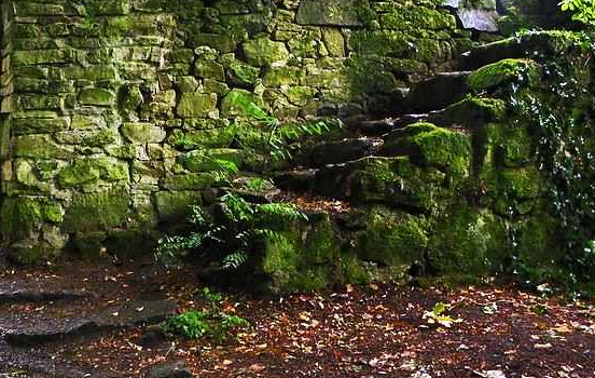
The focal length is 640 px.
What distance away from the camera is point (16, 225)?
199 inches

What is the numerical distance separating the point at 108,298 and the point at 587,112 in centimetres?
392

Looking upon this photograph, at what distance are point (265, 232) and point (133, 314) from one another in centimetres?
102

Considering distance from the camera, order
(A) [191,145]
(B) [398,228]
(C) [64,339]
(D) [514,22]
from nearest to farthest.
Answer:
(C) [64,339]
(B) [398,228]
(A) [191,145]
(D) [514,22]

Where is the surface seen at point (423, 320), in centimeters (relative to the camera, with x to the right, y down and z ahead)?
(75, 80, 405)

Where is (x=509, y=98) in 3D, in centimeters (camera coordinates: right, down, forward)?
(155, -67, 504)

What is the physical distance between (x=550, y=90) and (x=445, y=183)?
46.1 inches

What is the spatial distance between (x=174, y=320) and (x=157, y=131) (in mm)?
2225

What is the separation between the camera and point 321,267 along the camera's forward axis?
4.42 metres

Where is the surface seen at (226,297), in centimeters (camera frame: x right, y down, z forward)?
(-48, 73, 430)

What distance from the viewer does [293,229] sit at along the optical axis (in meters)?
4.35

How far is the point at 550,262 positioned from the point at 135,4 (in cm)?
394

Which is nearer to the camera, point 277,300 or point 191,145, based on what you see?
point 277,300

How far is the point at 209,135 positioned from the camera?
18.6 feet

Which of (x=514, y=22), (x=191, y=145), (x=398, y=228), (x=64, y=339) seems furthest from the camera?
(x=514, y=22)

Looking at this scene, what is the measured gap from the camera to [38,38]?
519 centimetres

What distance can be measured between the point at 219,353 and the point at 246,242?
1011 millimetres

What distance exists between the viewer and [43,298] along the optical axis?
4271mm

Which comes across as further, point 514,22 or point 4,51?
point 514,22

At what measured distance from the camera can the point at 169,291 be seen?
14.8ft

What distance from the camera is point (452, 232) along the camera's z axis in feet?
15.7

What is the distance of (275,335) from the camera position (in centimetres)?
378

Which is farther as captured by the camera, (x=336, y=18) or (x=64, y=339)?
(x=336, y=18)
